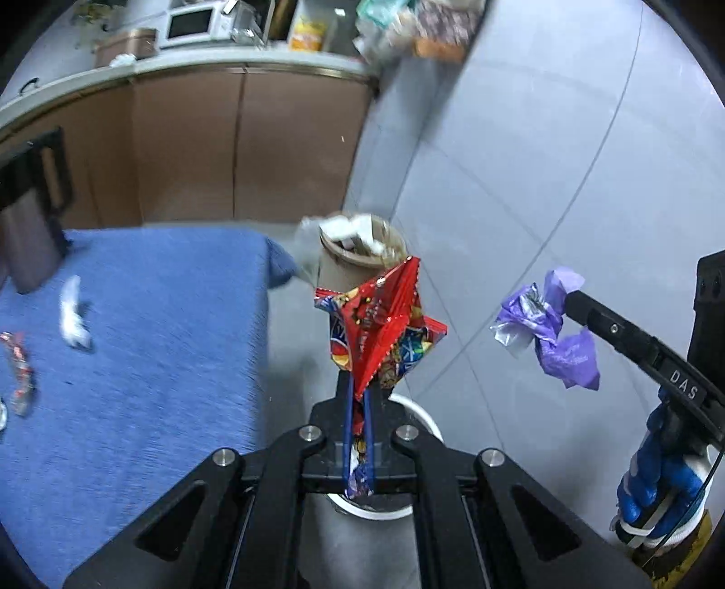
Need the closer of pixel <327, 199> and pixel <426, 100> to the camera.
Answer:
pixel <426, 100>
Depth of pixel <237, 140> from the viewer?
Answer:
0.80 m
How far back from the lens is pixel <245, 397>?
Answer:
0.25 m
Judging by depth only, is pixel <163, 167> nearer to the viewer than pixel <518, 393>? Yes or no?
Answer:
no
